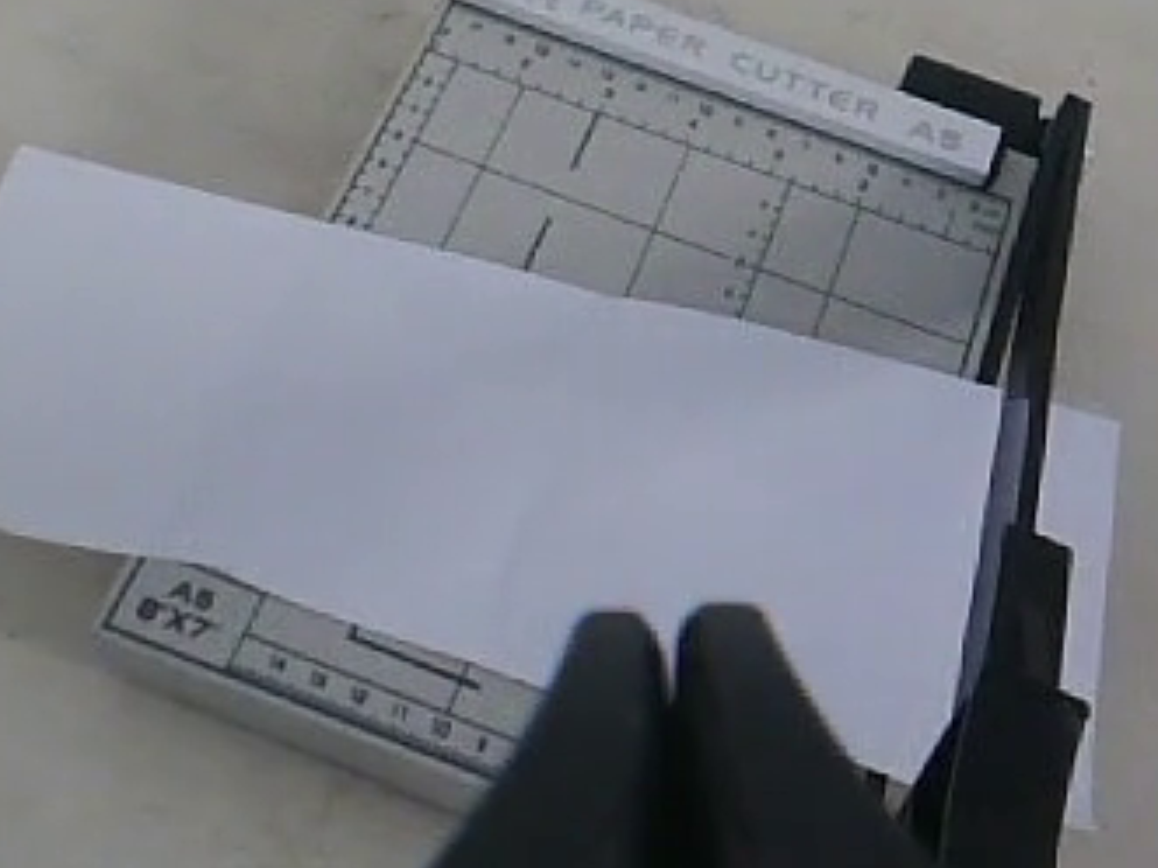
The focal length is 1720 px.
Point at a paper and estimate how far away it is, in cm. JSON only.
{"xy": [449, 449], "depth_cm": 43.1}
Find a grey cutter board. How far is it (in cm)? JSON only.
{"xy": [558, 159], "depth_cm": 48.0}
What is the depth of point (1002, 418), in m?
0.454
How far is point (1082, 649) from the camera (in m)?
0.462
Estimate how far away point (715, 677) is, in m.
0.104
